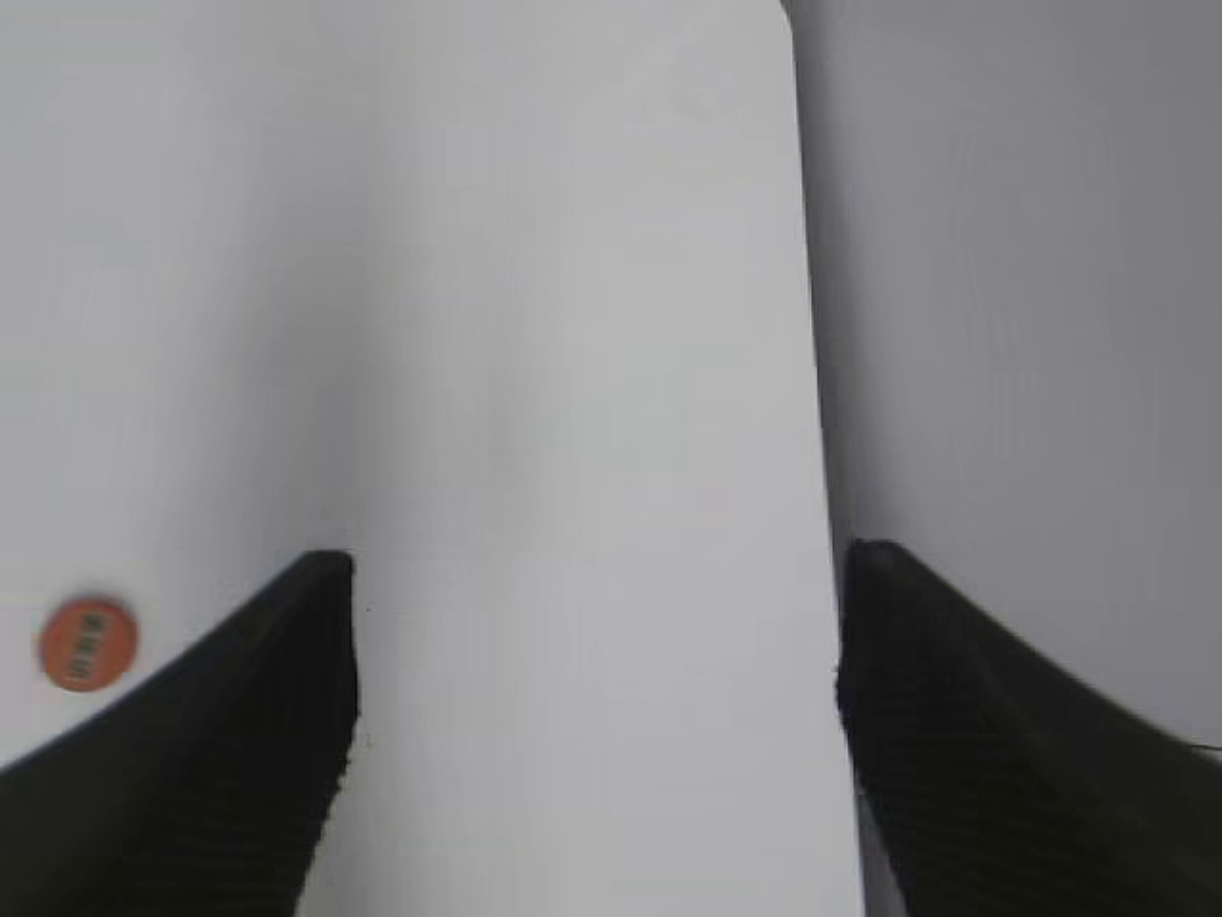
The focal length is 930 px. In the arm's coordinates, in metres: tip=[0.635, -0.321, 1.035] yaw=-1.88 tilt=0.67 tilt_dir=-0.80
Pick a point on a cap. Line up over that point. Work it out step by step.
Cap: pixel (86, 644)
Spot straight below the gripper: (364, 587)
Offset right in the image ≈ -0.086 m
Offset up in the image ≈ -0.017 m
Image right, in the arm's axes = (cos(yaw), sin(yaw)) = (cos(-1.88), sin(-1.88)) = (-0.304, -0.953)
Image up, in the arm's axes = (-sin(yaw), cos(yaw)) = (0.953, -0.304)
Move = offset right × image right + offset up × image up = -0.086 × (-0.304, -0.953) + (-0.017) × (0.953, -0.304) = (0.010, 0.087) m
Target = tip + move = (0.635, -0.321) + (0.010, 0.087) = (0.645, -0.234) m
Distance to move = √(0.010² + 0.087²) = 0.088 m
Lined up already (within 0.02 m)? 0.088 ≥ 0.02, so no
